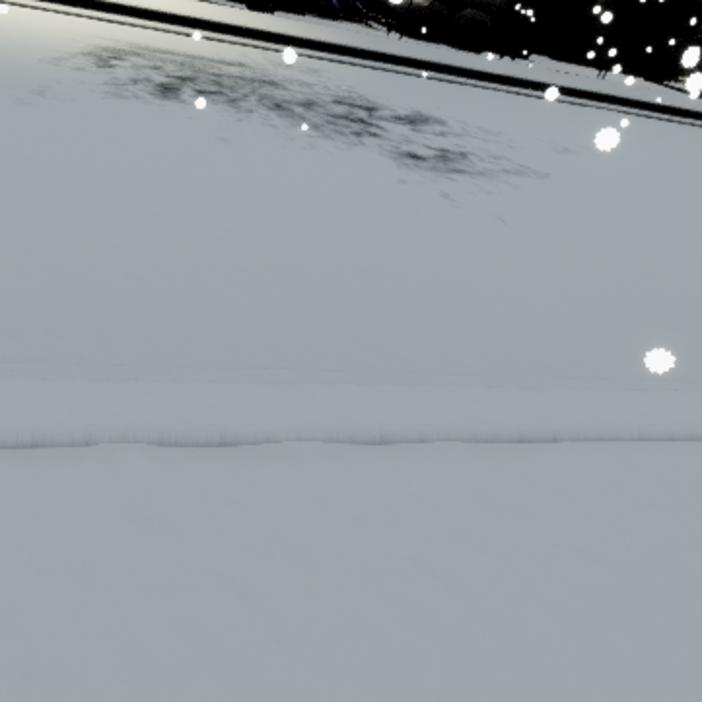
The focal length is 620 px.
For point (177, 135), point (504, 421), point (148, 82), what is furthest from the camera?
point (148, 82)

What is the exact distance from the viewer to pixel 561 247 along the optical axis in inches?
242

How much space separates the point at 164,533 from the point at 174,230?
294cm

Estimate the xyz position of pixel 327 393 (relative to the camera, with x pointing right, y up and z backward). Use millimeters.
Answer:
(-108, -184, -2575)

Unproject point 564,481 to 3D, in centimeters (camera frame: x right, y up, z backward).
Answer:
(81, -52, -256)

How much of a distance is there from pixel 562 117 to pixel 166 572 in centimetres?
1332

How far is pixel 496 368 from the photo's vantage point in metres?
3.81

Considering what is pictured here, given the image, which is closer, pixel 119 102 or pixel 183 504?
pixel 183 504

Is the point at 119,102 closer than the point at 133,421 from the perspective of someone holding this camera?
No

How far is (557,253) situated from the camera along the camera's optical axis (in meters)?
5.97

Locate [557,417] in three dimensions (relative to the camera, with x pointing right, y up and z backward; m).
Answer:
(0.87, -0.30, -2.89)

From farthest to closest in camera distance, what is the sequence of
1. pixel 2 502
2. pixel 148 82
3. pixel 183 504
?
pixel 148 82 → pixel 183 504 → pixel 2 502

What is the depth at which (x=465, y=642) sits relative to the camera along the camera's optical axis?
1.76 m

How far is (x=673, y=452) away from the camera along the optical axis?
9.85 ft

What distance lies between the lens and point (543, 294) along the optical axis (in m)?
4.99

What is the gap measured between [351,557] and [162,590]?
1.96ft

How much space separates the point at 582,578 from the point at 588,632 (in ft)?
0.73

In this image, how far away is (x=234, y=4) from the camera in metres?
16.6

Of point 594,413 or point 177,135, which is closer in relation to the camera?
point 594,413

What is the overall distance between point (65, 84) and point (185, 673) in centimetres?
715

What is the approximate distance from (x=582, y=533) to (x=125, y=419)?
1.67 meters

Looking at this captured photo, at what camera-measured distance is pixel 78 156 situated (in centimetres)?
500

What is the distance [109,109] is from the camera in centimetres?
641
